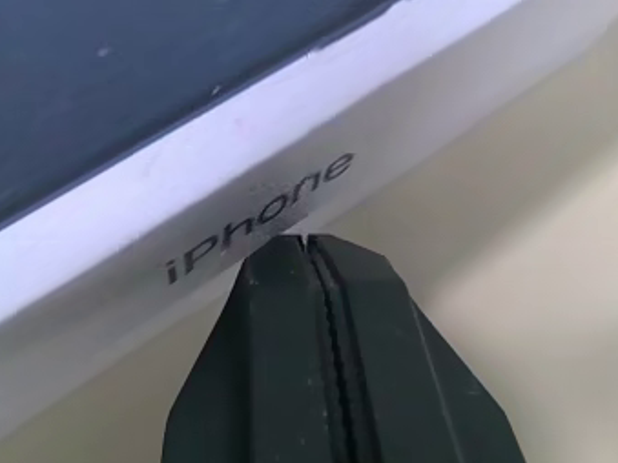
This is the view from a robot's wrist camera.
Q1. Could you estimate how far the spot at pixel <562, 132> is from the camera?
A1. 137 mm

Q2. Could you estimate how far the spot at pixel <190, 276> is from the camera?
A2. 94 mm

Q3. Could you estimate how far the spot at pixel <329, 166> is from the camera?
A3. 94 mm

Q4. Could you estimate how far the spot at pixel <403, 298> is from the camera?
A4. 76 mm

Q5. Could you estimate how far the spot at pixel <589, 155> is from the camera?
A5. 136 mm

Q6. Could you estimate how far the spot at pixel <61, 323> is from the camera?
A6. 78 mm

